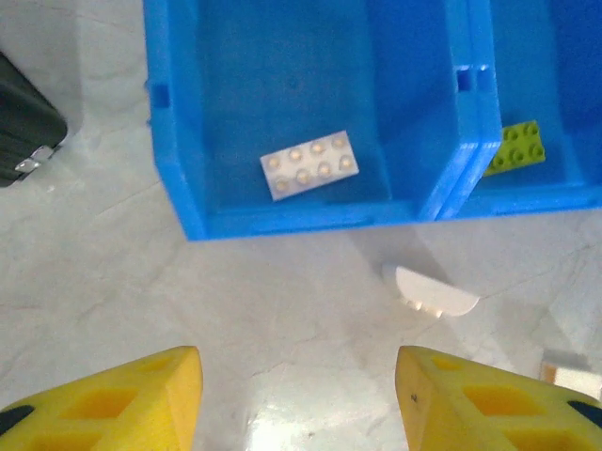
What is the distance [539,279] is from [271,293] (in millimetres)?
216

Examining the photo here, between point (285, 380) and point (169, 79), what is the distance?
0.218 m

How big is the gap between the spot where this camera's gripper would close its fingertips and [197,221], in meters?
0.127

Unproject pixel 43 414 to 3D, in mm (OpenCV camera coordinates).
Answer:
(-42, 31, 60)

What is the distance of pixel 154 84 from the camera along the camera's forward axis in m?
0.164

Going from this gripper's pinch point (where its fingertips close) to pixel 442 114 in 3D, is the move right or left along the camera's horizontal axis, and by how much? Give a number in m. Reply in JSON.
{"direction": "right", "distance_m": 0.074}

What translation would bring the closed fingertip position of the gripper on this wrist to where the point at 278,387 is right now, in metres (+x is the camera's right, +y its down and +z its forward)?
(-0.013, 0.085, 0.183)

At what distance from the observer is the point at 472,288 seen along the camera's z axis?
0.290 meters

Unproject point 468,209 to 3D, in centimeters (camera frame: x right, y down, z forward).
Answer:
(10.9, -1.1, 23.2)

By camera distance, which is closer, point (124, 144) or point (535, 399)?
point (535, 399)

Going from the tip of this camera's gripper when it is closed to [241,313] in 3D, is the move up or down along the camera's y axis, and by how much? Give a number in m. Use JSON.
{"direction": "down", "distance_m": 0.029}

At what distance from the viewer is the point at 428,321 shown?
0.286 metres

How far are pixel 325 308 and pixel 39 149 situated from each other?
222 millimetres

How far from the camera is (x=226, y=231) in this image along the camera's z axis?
221mm

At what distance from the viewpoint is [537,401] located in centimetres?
6.3

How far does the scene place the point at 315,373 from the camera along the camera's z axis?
278mm

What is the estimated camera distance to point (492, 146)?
0.175m

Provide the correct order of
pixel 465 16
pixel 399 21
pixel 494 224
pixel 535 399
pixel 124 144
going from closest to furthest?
pixel 535 399
pixel 465 16
pixel 399 21
pixel 124 144
pixel 494 224

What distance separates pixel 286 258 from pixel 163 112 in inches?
5.78

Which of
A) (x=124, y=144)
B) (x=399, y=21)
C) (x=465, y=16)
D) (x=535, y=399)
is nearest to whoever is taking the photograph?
(x=535, y=399)

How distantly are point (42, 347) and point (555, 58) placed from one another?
451 mm

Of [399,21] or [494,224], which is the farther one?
[494,224]

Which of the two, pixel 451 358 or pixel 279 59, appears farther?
pixel 279 59

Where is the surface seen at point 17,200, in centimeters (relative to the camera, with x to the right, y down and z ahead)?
(-20.0, -1.9, 26.3)

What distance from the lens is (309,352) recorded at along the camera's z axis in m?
0.278

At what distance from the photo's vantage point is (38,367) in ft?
0.857

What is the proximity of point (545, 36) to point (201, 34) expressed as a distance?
0.895 feet
